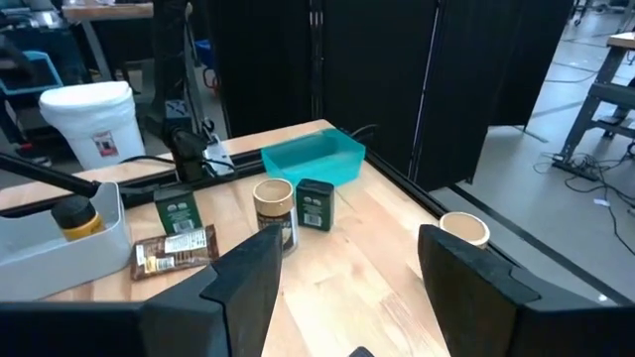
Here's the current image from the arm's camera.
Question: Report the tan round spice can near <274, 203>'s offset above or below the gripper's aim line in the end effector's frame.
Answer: 12.8 cm down

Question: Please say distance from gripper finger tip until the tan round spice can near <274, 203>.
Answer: 33.4 cm

